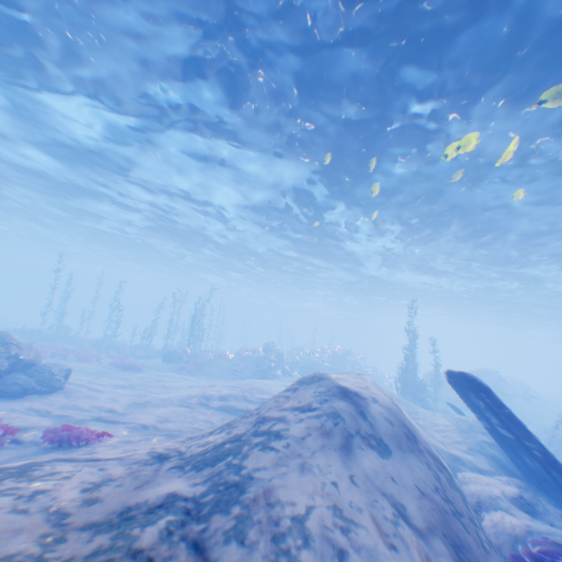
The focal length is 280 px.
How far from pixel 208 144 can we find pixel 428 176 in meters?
10.9

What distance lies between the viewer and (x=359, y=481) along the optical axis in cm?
390

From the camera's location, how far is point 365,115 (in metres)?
10.7

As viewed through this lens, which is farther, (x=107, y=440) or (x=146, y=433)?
(x=146, y=433)

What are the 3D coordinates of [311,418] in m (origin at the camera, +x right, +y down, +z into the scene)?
(0.53, 2.40, 4.91)

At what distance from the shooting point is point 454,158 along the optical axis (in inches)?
476

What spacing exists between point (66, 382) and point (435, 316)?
51642 millimetres

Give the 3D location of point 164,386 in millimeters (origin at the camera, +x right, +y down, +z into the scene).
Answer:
(-6780, 6166, 16375)

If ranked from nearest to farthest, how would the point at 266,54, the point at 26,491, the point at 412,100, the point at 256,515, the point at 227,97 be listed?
the point at 256,515
the point at 26,491
the point at 266,54
the point at 412,100
the point at 227,97

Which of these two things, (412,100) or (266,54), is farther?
(412,100)

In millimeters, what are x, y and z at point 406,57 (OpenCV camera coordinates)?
(3754, -6704, 8430)

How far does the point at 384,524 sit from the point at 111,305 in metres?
33.1

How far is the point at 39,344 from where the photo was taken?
75.2 feet

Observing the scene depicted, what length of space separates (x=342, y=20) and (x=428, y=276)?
2518 centimetres

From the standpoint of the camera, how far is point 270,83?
10102mm

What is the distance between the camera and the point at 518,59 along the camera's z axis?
26.1ft

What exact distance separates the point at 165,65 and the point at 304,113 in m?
5.30

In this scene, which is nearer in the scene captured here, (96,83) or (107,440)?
(107,440)

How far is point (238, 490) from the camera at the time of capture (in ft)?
11.4

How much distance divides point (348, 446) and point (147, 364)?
22613 mm

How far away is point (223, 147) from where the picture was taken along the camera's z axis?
14078mm

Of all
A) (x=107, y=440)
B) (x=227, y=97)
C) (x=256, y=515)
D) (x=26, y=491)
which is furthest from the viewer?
(x=227, y=97)

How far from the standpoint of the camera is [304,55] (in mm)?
8906
